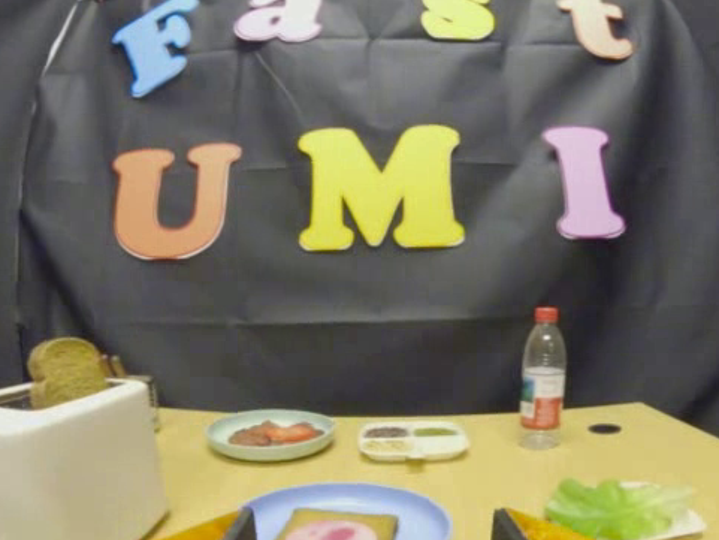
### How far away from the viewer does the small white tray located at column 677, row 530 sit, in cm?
Around 30.2 cm

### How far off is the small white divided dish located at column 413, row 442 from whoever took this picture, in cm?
Around 66.5 cm

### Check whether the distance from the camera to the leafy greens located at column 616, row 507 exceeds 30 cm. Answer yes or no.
Yes

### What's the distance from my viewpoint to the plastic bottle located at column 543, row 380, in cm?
Around 62.2 cm

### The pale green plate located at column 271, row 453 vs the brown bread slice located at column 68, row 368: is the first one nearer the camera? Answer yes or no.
No

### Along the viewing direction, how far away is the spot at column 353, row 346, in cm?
Around 100.3 cm

